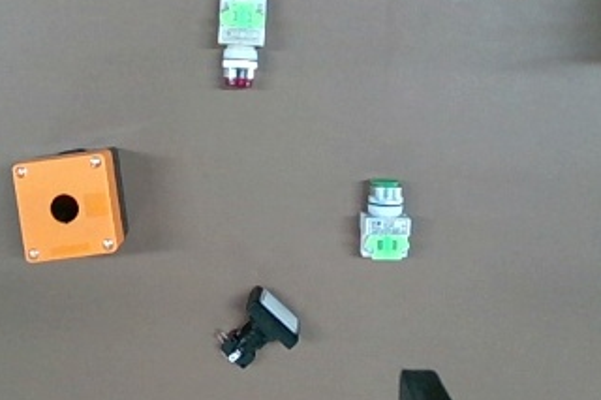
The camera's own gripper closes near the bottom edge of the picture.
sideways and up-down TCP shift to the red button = Right: 1.6 centimetres, up: 8.8 centimetres.
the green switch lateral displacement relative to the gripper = Right: 13.2 centimetres.
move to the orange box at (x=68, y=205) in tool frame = Left: 11.9 centimetres, down: 4.2 centimetres, forward: 39.6 centimetres.
